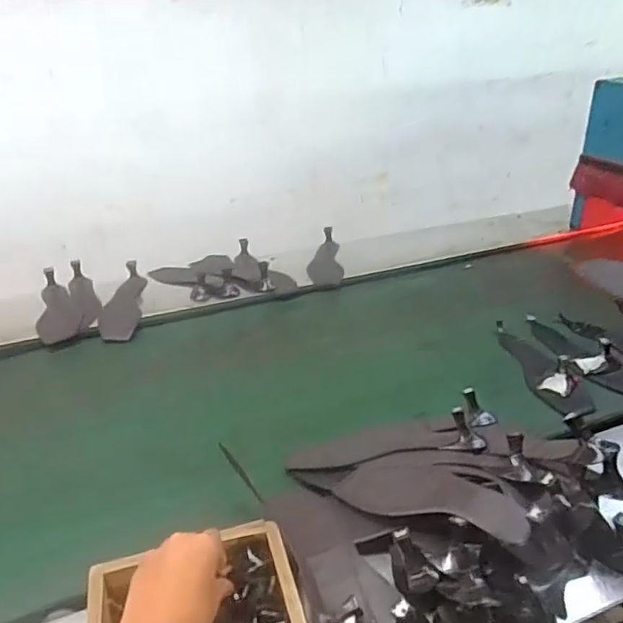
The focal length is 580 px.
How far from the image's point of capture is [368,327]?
106.0 centimetres

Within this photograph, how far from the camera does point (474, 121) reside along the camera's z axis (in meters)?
2.269

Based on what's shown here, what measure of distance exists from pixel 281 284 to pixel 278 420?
401mm

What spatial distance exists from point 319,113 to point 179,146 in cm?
50.1

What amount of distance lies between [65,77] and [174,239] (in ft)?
1.935

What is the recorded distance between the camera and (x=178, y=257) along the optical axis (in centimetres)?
199.5

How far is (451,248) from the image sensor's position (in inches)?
52.12

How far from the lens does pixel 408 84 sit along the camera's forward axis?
210.0 cm

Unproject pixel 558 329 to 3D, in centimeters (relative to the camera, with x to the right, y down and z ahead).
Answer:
(43.9, 3.1, 102.3)

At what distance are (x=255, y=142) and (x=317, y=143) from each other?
0.227 meters

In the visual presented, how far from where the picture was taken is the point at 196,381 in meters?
0.932

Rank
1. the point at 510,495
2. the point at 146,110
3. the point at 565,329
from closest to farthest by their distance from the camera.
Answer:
the point at 510,495
the point at 565,329
the point at 146,110

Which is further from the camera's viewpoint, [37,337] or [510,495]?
[37,337]

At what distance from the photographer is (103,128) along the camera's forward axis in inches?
72.25

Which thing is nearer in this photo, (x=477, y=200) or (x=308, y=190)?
(x=308, y=190)

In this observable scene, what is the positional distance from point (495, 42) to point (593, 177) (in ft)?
3.692

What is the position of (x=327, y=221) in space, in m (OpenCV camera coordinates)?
(0.058, -0.337, 2.145)

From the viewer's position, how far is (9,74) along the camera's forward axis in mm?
1685

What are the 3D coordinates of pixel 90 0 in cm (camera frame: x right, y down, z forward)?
(-66.3, -93.3, 172.5)

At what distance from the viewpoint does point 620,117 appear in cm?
127.6

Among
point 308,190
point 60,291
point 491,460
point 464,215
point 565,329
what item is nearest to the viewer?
point 491,460

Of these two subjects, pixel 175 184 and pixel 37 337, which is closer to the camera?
pixel 37 337

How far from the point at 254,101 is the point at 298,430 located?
4.724ft
